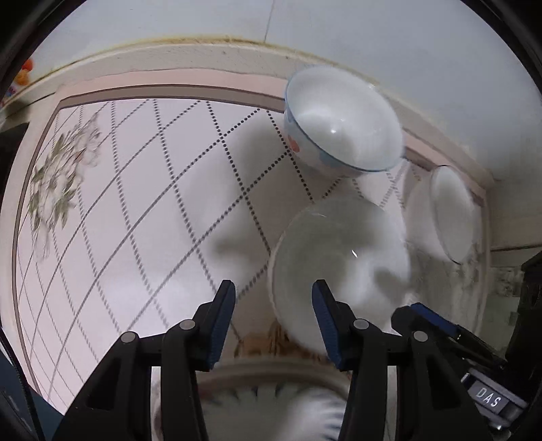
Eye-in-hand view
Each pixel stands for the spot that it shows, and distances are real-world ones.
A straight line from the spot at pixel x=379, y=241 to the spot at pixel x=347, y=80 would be 168mm long.
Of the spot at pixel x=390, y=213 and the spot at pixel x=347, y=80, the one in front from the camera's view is the spot at pixel x=347, y=80.
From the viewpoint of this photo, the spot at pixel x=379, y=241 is 184mm away.
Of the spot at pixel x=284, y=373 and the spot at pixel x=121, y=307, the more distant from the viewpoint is the spot at pixel x=121, y=307.
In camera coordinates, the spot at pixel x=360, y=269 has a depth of 189mm.
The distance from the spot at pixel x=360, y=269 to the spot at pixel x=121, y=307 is 240mm.
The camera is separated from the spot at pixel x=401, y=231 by 216mm.
